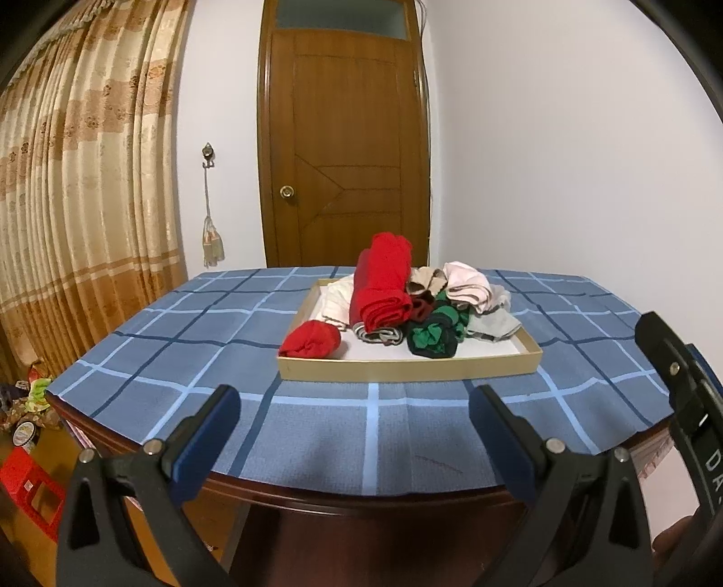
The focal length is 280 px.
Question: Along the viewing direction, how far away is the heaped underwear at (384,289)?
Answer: About 31.6 centimetres.

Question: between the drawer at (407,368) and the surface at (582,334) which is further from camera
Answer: The surface at (582,334).

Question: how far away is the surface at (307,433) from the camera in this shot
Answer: About 21.8 centimetres.

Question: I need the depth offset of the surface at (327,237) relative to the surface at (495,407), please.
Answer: About 122.1 centimetres.

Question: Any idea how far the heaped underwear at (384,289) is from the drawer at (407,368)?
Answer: About 9.7 centimetres.

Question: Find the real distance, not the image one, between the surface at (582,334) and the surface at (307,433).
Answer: About 42.6 centimetres.

